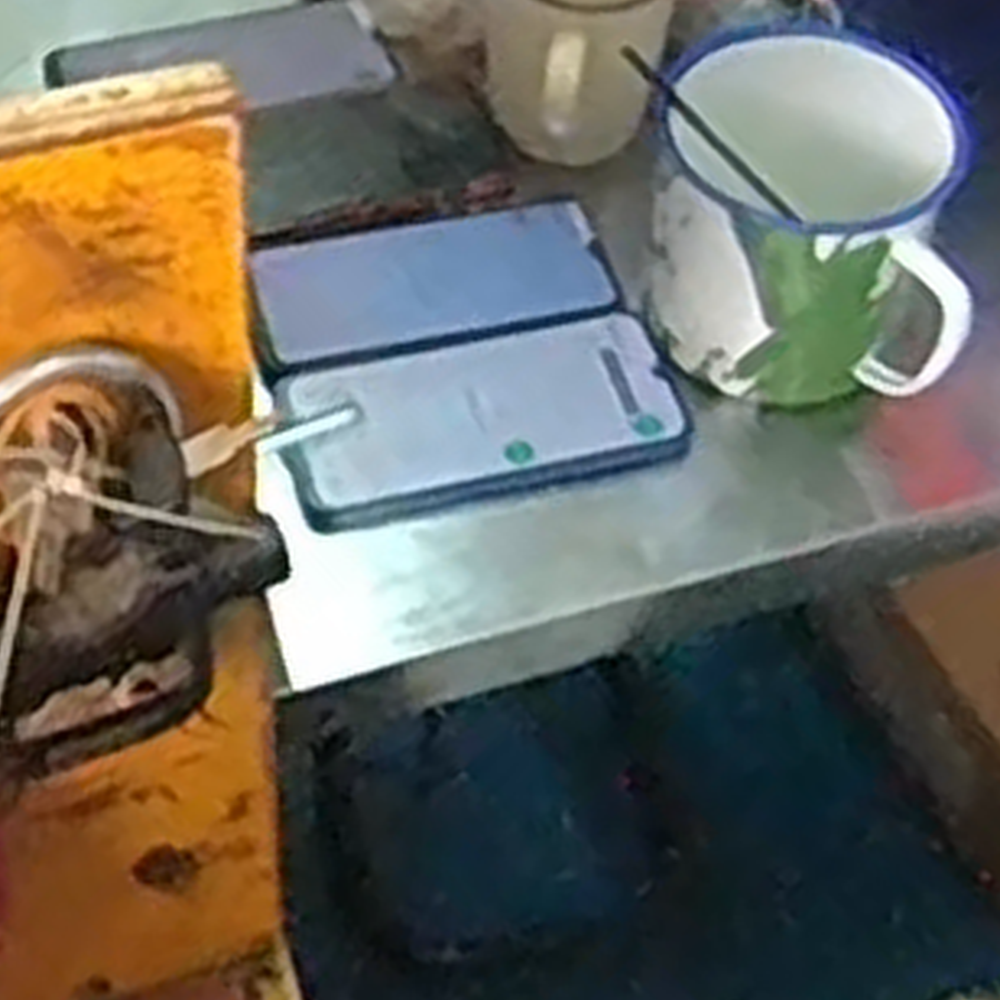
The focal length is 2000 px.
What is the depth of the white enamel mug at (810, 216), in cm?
86.2
